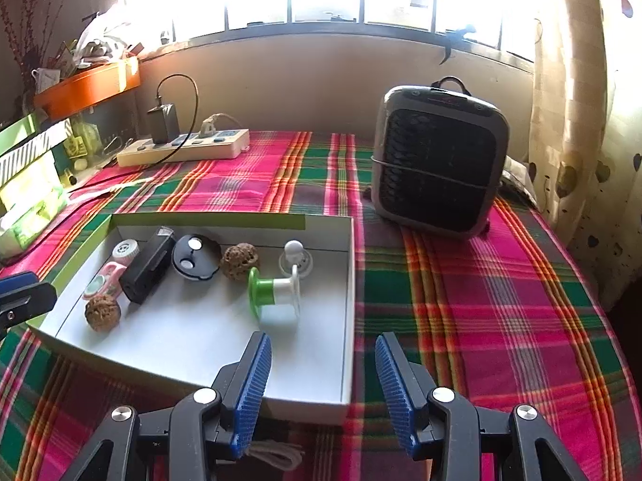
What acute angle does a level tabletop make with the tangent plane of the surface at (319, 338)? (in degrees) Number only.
3
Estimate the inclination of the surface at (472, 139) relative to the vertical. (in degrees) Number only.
6
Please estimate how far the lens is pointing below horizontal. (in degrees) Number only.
38
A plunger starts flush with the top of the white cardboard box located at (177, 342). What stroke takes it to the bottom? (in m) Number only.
0.03
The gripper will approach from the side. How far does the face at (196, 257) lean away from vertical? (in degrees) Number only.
60
